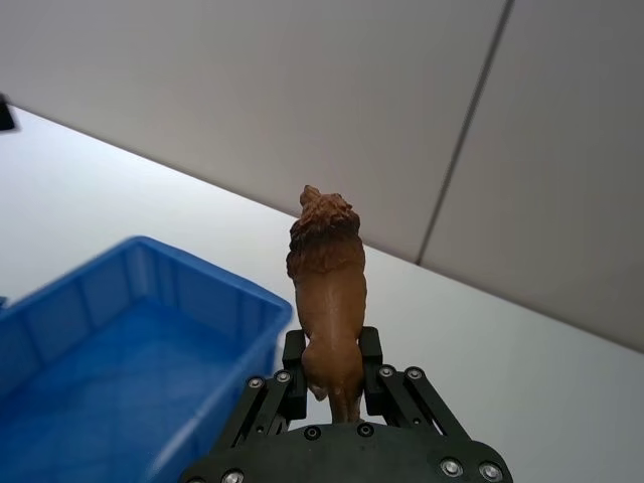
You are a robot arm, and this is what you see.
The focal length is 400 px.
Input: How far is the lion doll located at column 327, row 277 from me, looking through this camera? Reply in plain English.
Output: The lion doll located at column 327, row 277 has a depth from the camera of 0.163m.
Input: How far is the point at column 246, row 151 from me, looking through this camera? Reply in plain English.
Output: The point at column 246, row 151 has a depth from the camera of 0.583m.
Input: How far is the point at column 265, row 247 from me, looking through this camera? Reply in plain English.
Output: The point at column 265, row 247 has a depth from the camera of 0.516m.
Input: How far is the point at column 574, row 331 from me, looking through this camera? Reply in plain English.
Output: The point at column 574, row 331 has a depth from the camera of 0.461m.
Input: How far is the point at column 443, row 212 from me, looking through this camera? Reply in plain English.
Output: The point at column 443, row 212 has a depth from the camera of 0.487m.
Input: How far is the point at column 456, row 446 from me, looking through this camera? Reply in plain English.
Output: The point at column 456, row 446 has a depth from the camera of 0.106m.
